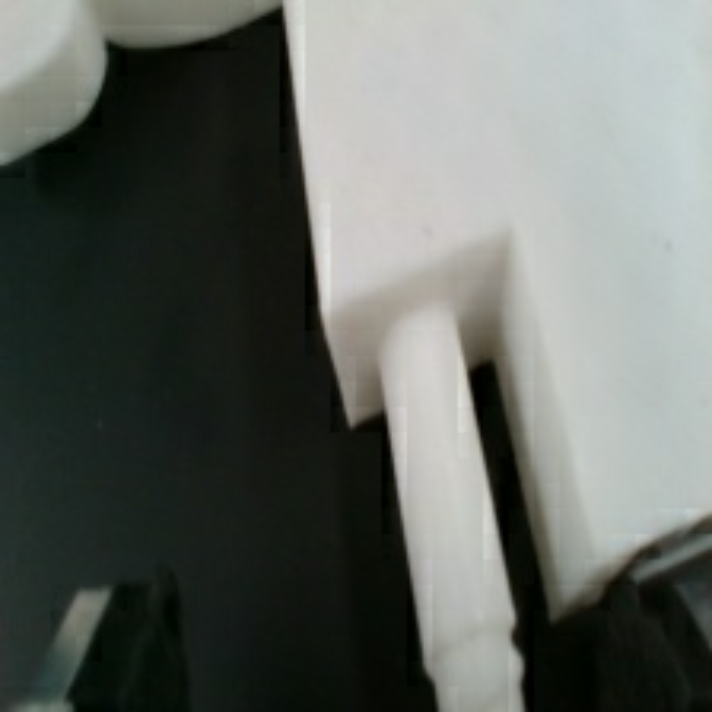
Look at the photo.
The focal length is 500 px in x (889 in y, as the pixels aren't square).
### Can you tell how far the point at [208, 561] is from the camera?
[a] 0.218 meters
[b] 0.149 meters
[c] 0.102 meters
[c]

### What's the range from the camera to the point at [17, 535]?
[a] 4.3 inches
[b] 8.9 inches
[a]

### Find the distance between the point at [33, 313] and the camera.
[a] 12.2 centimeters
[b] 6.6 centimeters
[a]

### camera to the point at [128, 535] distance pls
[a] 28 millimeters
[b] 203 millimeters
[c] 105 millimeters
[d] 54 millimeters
[c]

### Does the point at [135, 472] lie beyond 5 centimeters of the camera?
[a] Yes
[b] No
[a]

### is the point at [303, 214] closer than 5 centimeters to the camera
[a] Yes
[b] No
[b]

